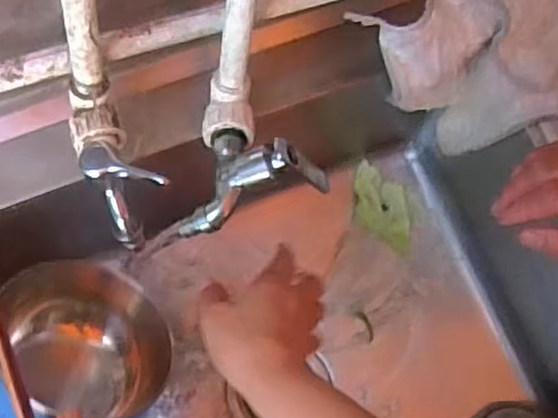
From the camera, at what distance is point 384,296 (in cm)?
72.3

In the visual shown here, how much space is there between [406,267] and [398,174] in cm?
10.5

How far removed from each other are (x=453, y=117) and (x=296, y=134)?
0.639ft

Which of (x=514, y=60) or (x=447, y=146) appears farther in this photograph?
(x=447, y=146)

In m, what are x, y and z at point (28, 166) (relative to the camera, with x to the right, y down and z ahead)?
(-0.206, -0.034, 0.532)

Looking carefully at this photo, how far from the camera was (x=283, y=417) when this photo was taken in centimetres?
40.9

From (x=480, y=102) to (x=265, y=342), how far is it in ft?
0.952

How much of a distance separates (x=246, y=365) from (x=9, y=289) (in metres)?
0.211

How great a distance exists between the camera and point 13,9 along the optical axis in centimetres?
44.2

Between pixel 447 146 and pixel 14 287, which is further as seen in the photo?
pixel 447 146

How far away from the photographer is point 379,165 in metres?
0.765

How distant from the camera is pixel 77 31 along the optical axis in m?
0.411

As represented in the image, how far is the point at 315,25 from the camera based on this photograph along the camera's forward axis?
56.9 cm

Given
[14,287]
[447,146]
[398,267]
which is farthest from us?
[398,267]

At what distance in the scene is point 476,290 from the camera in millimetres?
732

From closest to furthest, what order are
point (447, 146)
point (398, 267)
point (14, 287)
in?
1. point (14, 287)
2. point (447, 146)
3. point (398, 267)

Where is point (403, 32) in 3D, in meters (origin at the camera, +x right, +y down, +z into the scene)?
(0.087, -0.125, 0.483)

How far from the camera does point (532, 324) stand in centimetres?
68.7

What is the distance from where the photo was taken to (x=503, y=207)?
1.701ft

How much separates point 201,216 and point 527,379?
1.350 feet

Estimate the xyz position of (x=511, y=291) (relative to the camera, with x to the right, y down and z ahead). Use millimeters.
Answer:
(235, 85, 696)

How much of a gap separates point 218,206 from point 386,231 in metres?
0.311
